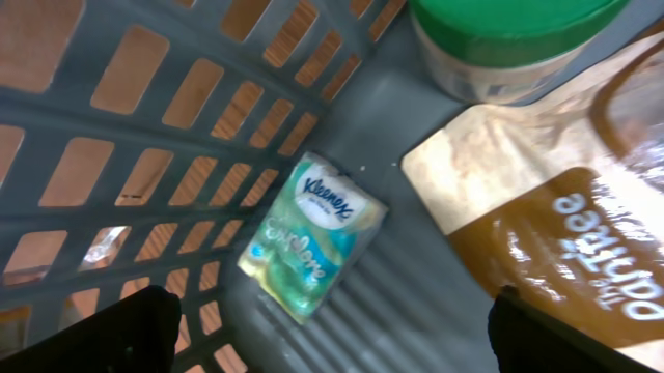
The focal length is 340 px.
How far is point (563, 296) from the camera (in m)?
0.134
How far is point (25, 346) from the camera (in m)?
0.124
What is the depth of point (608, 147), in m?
0.119
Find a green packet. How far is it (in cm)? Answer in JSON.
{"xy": [319, 227], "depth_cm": 16.4}
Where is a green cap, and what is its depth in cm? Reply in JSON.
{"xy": [496, 32], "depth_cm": 8.7}
